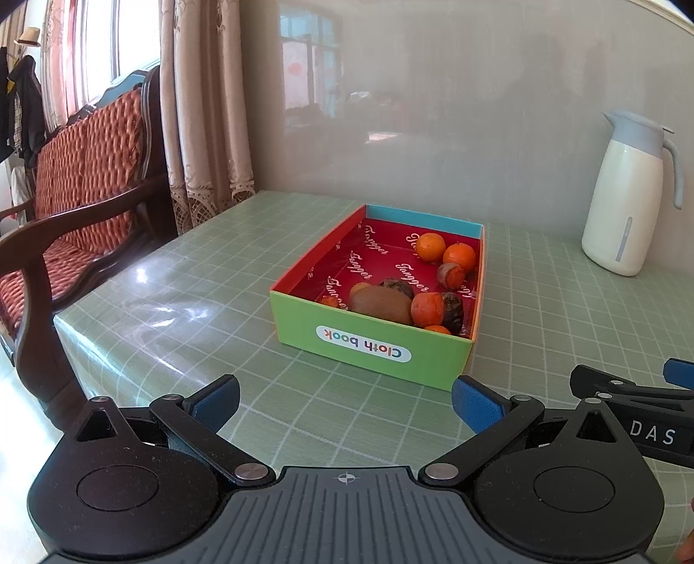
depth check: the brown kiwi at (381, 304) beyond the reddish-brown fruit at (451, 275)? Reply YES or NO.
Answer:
NO
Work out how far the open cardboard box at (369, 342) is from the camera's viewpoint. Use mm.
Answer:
248 millimeters
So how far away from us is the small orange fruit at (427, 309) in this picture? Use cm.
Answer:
26.9 centimeters
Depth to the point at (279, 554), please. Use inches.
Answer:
1.5 inches
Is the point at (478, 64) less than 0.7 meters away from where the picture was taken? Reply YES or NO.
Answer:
YES
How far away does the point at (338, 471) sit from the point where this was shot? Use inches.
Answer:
2.4 inches
